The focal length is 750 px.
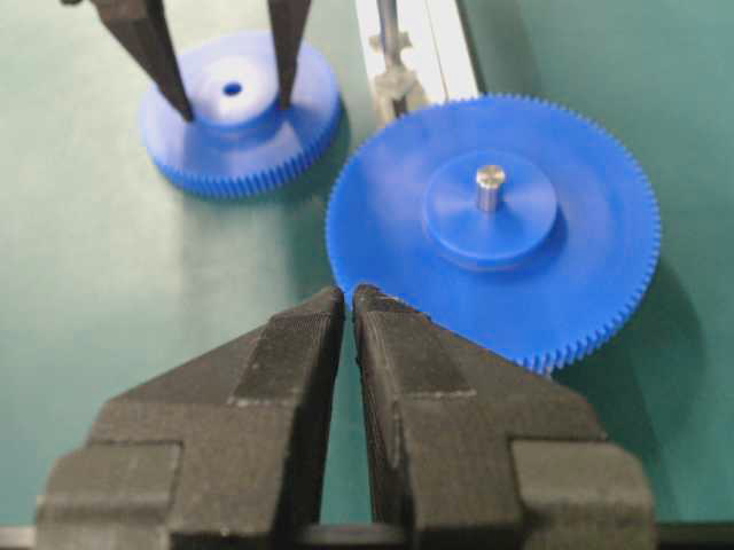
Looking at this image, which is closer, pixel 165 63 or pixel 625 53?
pixel 165 63

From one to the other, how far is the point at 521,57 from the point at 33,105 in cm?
30.7

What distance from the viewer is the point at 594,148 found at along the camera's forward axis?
1.136 feet

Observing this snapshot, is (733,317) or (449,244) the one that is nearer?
(449,244)

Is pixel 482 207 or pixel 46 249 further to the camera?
pixel 46 249

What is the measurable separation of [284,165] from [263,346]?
1.017 ft

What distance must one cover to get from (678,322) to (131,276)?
28.1 cm

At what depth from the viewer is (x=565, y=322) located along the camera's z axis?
0.305 meters

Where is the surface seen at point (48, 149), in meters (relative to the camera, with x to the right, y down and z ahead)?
(-0.192, -0.084, 0.456)

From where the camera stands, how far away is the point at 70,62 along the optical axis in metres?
0.492

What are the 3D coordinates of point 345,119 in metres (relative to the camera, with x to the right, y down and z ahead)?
(-0.010, -0.098, 0.440)

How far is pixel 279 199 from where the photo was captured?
417 mm

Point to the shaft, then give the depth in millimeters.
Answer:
[389, 41], 399 millimeters

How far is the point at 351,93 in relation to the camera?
0.450 meters

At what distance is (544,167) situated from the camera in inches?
13.53

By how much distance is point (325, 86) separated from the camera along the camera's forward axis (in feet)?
1.423

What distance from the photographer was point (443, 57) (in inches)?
16.89

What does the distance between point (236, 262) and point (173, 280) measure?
35mm
